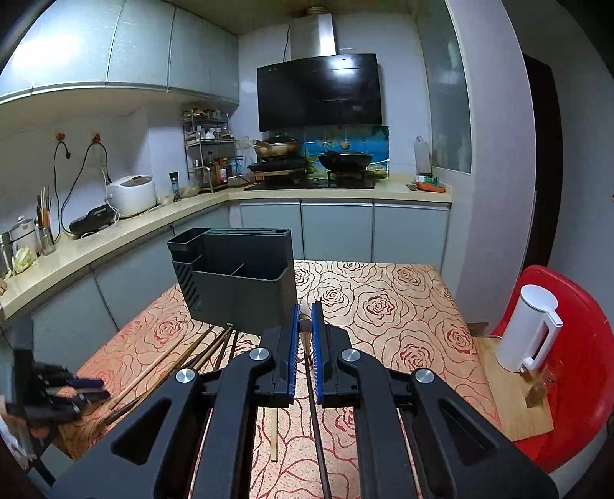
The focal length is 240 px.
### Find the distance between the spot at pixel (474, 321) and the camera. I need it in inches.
33.7in

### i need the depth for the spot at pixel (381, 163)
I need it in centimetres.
149.9cm

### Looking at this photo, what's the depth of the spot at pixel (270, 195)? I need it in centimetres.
123.1cm

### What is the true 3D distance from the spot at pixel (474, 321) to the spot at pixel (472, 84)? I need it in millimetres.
1000mm

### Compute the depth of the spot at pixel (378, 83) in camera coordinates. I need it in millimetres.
1177mm

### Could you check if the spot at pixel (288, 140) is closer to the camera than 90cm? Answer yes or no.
No

